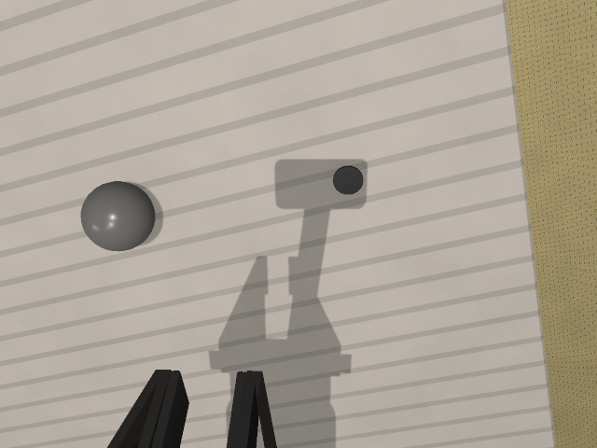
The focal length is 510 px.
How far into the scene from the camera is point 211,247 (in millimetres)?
345

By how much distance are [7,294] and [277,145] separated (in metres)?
0.231

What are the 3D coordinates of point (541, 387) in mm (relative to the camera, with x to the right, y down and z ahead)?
(178, 120, 374)

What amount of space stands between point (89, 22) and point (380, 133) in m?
0.176

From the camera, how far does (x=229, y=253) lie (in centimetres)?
34.6

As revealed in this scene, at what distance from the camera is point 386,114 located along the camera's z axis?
11.66 inches

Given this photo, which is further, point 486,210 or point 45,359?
point 45,359

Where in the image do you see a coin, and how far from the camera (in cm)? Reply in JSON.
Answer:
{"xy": [348, 180], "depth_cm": 31.4}

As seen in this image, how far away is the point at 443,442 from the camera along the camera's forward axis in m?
0.406

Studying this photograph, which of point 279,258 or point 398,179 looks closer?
point 398,179

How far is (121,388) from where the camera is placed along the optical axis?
40.9 centimetres

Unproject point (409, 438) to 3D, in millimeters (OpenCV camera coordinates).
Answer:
(88, 170, 407)

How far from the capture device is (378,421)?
15.81 inches

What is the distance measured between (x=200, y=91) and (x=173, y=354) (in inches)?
7.85

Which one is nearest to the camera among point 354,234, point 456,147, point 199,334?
point 456,147

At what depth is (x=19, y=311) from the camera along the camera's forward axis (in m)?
0.383

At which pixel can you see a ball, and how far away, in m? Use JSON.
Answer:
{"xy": [118, 216], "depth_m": 0.296}

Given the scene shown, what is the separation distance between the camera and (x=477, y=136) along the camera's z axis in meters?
0.297

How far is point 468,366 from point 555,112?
2.286 ft
